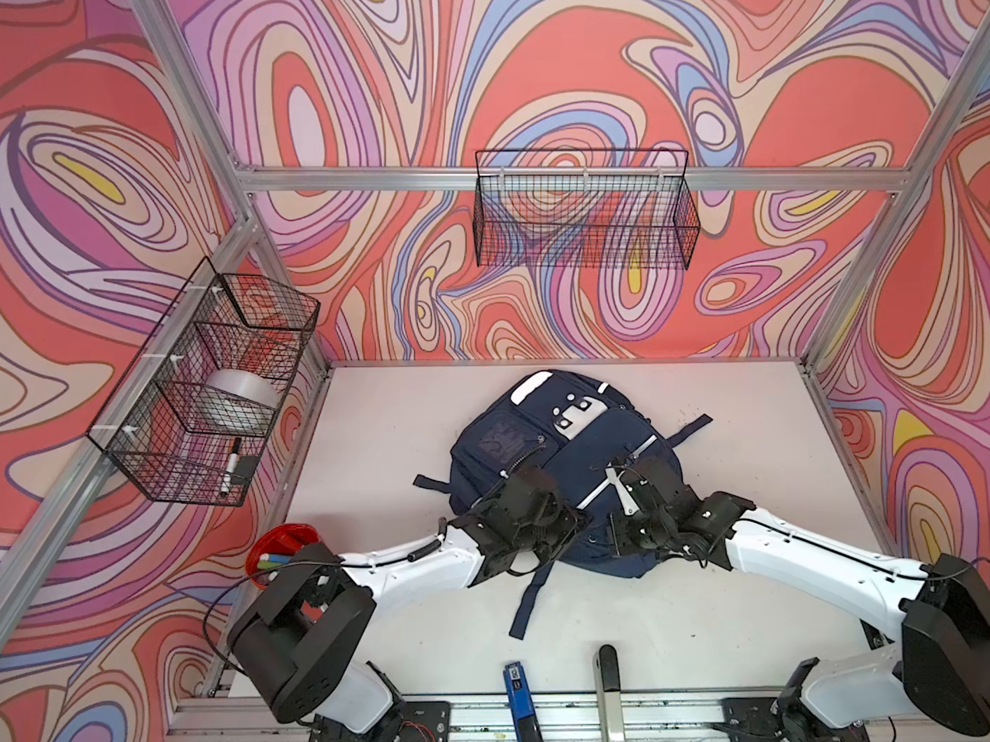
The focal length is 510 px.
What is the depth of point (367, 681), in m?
0.58
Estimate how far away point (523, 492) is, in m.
0.66
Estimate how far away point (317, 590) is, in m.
0.49
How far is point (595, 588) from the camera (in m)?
0.89
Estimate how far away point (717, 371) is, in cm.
129.0
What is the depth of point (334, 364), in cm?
126.7
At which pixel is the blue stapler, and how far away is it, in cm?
(518, 694), 74.0 cm
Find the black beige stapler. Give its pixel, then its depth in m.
(606, 659), 0.762 m
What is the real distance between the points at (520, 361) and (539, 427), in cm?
32.1
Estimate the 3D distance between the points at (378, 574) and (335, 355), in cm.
89.1
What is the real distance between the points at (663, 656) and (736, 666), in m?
0.12
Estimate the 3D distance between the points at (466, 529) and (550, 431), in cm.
38.4
